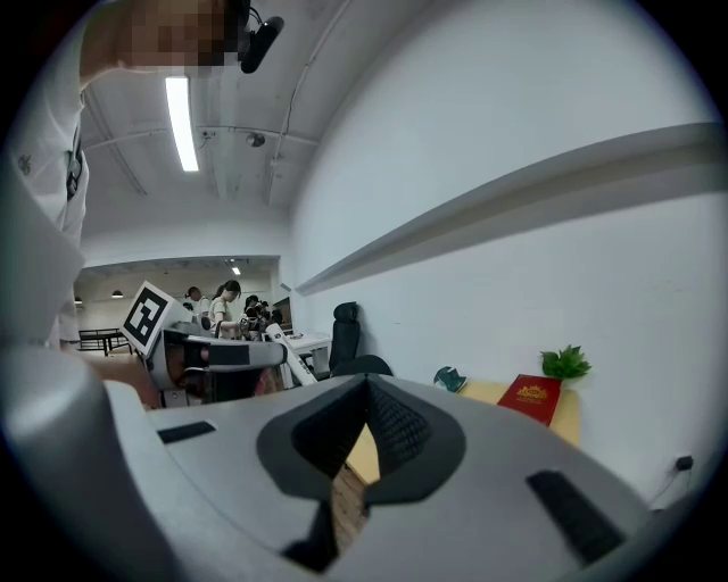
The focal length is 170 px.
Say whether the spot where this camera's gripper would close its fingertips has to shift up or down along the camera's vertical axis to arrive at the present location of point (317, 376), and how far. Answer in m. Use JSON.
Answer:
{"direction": "down", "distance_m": 0.496}

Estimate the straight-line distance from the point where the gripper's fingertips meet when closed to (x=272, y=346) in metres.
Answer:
0.110

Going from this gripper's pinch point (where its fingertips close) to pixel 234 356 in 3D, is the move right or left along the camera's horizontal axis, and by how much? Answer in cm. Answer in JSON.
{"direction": "left", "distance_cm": 12.1}

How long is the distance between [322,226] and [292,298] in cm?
179.0

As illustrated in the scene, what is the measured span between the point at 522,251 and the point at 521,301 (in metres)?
0.186

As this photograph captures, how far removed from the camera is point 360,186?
1.059 meters

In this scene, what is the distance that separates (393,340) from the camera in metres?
1.118

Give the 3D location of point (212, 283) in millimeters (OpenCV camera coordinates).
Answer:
(-4593, -194, 4090)

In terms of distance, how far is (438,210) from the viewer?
2.146 ft

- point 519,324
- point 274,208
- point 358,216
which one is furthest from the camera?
point 274,208

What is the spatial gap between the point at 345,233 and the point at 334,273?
1.991 ft

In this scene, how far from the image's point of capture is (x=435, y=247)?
823 millimetres

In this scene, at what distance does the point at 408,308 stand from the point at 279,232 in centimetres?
290.1

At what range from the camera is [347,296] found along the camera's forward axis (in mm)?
1596

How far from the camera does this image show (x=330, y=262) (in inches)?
58.30

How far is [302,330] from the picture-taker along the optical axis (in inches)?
113.04

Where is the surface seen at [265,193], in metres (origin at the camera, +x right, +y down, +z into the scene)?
(-1.873, -1.786, 2.668)

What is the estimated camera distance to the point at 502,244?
56.1cm

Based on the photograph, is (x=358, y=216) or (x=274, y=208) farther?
(x=274, y=208)

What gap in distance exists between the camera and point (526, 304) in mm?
500

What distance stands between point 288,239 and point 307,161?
1412 millimetres

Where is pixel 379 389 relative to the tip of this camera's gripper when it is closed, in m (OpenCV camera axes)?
(0.014, 0.004, -0.016)

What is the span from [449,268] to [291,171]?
2.668 meters

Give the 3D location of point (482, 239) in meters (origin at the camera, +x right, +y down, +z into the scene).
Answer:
(0.484, -0.213, 0.624)

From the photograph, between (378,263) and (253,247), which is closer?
(378,263)

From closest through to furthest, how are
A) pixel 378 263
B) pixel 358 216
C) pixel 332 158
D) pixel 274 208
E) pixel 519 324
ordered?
pixel 519 324 → pixel 358 216 → pixel 378 263 → pixel 332 158 → pixel 274 208

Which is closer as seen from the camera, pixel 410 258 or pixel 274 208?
pixel 410 258
